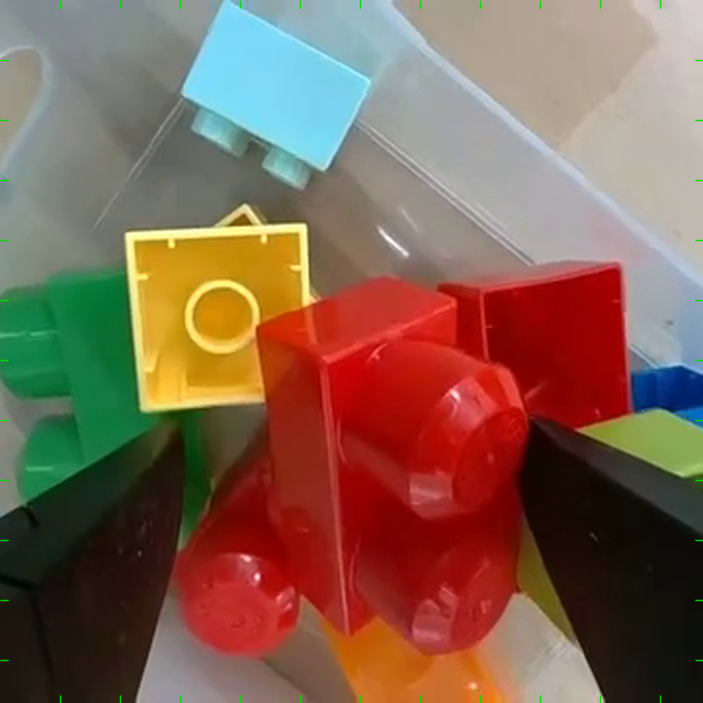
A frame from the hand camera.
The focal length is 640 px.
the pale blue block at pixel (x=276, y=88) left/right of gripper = left
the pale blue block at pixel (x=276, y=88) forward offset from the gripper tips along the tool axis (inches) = 1.3
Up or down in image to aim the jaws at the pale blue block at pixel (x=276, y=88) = up
